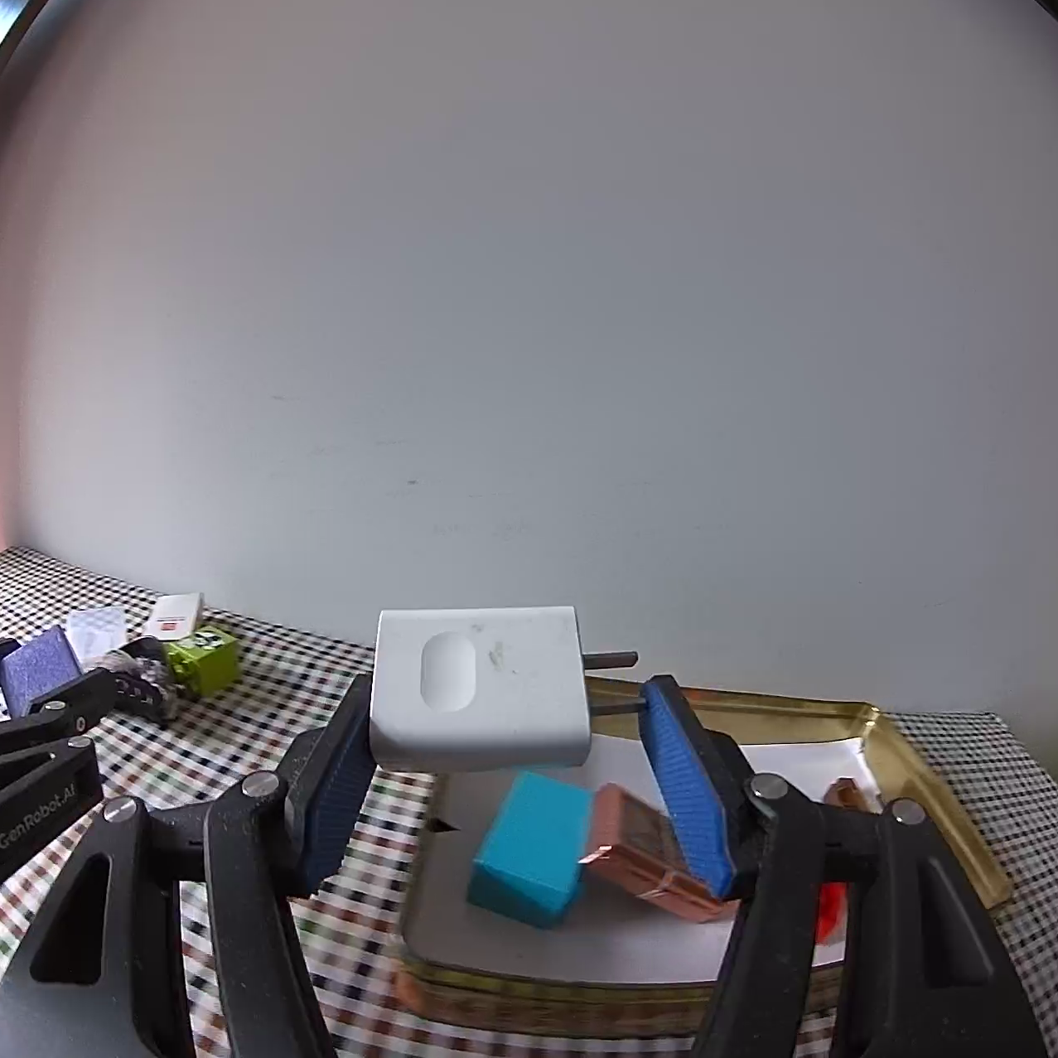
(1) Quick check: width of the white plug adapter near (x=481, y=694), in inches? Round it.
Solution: 2 inches wide.
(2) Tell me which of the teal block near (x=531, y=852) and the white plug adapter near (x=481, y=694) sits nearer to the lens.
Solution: That would be the white plug adapter.
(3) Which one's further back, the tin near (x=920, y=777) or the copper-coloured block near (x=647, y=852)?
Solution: Farther: the tin
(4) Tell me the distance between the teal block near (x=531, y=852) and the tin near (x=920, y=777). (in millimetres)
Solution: Close to 243 millimetres.
